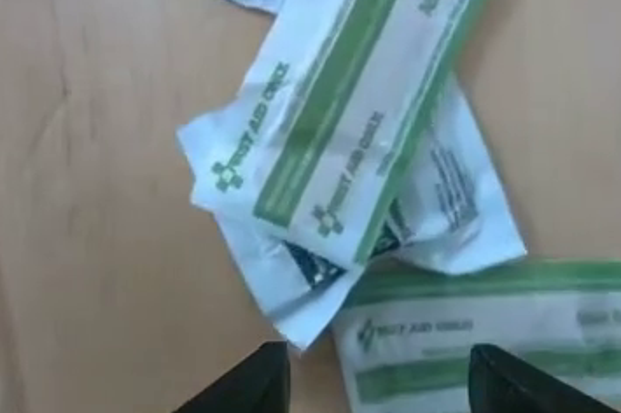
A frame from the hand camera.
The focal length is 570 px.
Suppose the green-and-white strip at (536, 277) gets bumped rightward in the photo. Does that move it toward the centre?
no
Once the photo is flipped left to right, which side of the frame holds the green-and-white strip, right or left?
left
